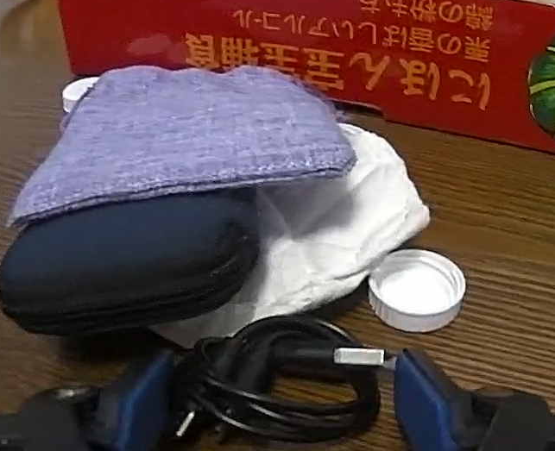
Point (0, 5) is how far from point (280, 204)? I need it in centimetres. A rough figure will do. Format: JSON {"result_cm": 47}
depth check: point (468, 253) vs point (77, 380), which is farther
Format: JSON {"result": "point (468, 253)"}
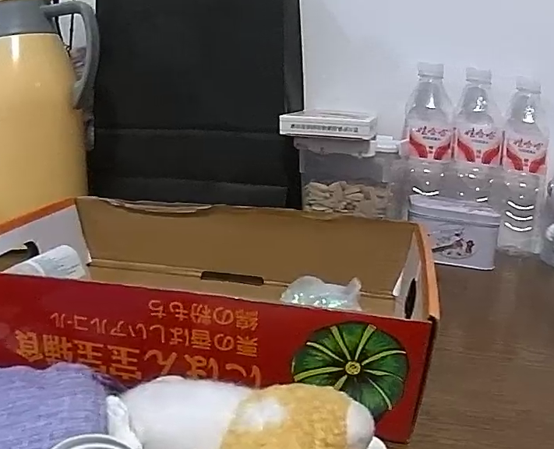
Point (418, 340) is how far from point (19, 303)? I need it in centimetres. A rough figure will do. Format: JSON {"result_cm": 22}
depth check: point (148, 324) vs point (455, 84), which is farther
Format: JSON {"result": "point (455, 84)"}
